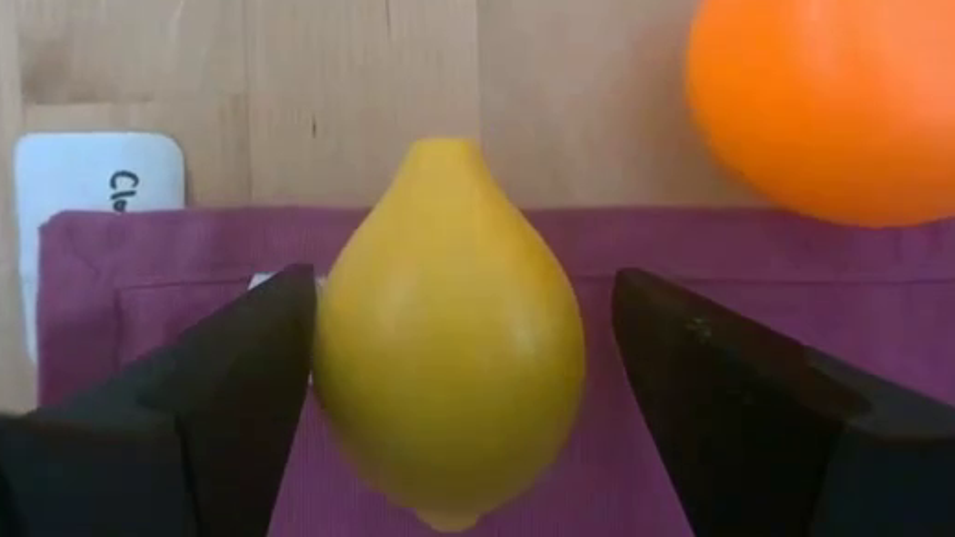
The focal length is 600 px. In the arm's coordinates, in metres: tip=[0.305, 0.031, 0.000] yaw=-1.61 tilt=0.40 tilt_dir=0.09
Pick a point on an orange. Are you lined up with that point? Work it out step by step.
Orange: pixel (848, 50)
Going straight down, the gripper lands at: (472, 302)
Error right in the picture ~ 0.049 m
Error up in the picture ~ 0.037 m
Picture right, in the arm's axes = (cos(yaw), sin(yaw)) = (cos(-1.61), sin(-1.61)) = (-0.039, -0.999)
Picture up, in the arm's axes = (-sin(yaw), cos(yaw)) = (0.999, -0.039)
Move = error right * picture right + error up * picture up = 0.049 * (-0.039, -0.999) + 0.037 * (0.999, -0.039) = (0.035, -0.050) m
Goal = tip + move = (0.305, 0.031) + (0.035, -0.050) = (0.340, -0.019) m
Length of the move = sqrt(0.035**2 + (-0.050)**2) = 0.061 m
Lined up (within 0.02 m)? 0.061 >= 0.02, so no
